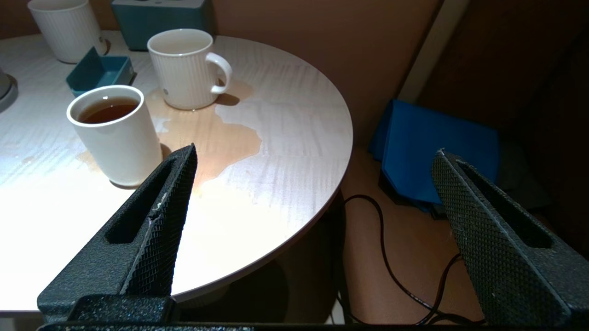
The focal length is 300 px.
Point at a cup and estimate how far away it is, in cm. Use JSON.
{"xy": [185, 60], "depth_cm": 40.7}
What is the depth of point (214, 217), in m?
0.330
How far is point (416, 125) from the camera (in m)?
0.685
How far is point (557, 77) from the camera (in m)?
0.616
